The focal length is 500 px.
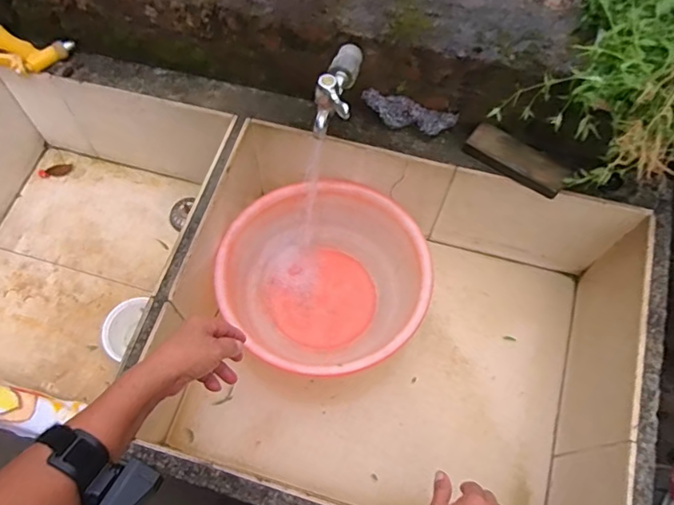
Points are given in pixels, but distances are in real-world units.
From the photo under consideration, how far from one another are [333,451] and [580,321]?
1.518 ft

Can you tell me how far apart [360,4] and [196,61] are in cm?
27.8

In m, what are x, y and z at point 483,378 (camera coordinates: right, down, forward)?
(0.241, 0.213, 0.830)

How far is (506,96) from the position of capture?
0.736 m

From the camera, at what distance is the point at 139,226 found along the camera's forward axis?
94.7cm

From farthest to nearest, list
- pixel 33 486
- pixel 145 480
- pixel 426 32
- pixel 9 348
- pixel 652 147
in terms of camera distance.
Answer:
pixel 9 348
pixel 426 32
pixel 652 147
pixel 145 480
pixel 33 486

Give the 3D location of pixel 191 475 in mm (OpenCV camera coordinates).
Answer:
(-173, 265, 555)

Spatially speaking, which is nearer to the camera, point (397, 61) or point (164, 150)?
point (397, 61)

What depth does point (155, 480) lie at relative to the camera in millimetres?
392

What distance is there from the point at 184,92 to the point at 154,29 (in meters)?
0.099

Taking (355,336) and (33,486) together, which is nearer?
(33,486)

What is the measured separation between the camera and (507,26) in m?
0.744

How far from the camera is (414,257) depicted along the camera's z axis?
0.808 m

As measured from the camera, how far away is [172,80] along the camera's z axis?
2.792ft

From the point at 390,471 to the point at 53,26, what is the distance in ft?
2.972

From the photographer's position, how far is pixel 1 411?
576 mm

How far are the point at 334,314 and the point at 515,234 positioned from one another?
1.060ft

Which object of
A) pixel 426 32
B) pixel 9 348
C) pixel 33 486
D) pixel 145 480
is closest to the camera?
pixel 33 486

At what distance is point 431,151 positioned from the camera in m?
0.797

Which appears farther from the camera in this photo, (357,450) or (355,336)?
(355,336)

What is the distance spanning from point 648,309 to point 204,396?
2.124ft

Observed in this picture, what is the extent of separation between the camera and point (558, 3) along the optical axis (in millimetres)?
768

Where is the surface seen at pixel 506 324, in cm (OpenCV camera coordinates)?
(28.9, 12.9, 87.8)
